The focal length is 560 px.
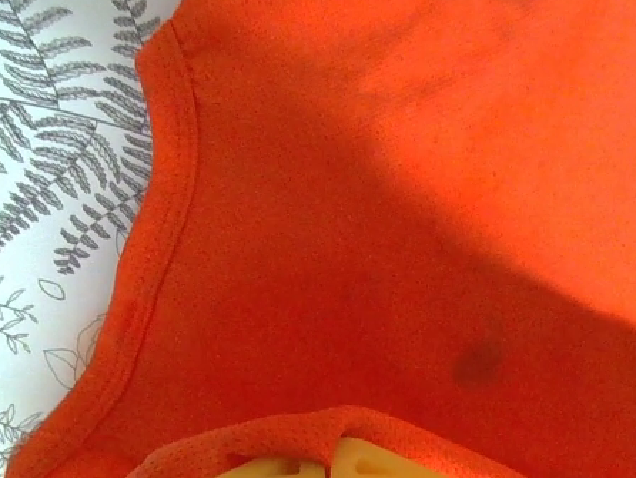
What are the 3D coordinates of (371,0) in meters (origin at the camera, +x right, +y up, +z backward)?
(0.017, 0.075, -0.179)

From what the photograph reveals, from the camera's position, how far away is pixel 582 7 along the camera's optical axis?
19.1 cm

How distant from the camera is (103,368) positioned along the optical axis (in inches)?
6.81

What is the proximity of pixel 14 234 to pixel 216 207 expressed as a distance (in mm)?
62

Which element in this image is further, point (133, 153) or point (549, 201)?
point (549, 201)

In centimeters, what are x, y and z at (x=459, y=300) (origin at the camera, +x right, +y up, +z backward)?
(5.0, -2.2, -19.4)

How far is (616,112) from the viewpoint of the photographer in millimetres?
198

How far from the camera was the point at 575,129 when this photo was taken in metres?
0.197

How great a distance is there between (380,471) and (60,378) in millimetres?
140

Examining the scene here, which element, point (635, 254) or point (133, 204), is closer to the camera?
point (133, 204)

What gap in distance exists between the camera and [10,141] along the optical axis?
0.167 m

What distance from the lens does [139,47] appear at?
0.564ft

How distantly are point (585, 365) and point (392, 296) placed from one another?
79mm

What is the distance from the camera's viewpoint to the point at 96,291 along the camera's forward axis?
179mm

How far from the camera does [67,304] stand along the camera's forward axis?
0.583ft

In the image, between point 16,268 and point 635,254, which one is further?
point 635,254

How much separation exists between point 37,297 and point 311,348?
0.089 metres

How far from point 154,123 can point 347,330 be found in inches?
3.57

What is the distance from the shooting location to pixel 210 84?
176 millimetres

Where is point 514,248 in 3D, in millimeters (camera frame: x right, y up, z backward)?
(69, -4, -197)

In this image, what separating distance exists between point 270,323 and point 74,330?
64 millimetres
